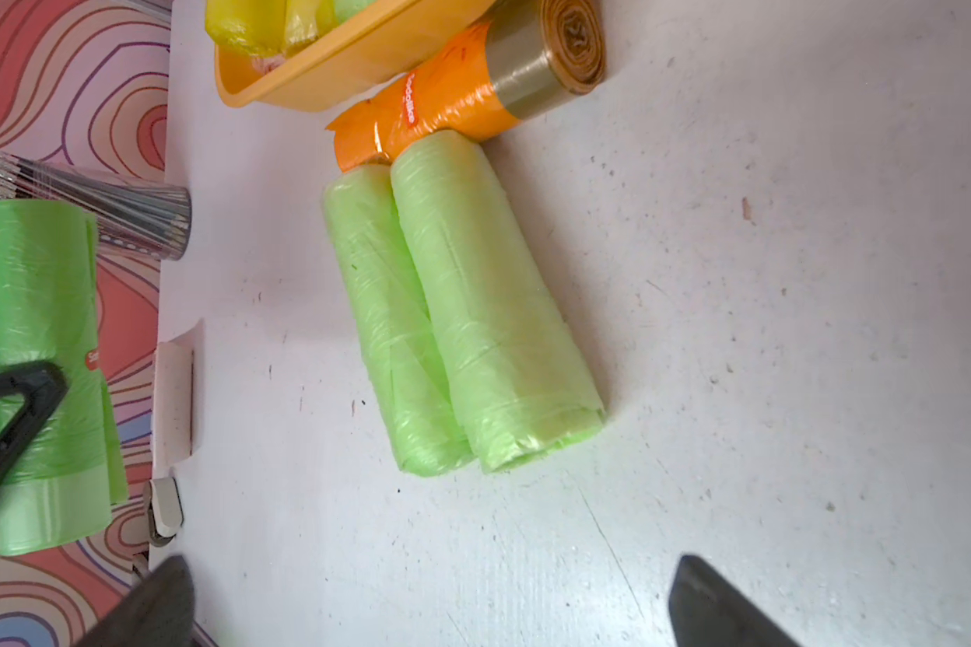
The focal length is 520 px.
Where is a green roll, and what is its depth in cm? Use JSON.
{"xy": [526, 399], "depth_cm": 19.1}
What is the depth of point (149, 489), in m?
0.576
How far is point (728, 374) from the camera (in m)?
0.181
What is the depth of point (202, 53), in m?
0.620
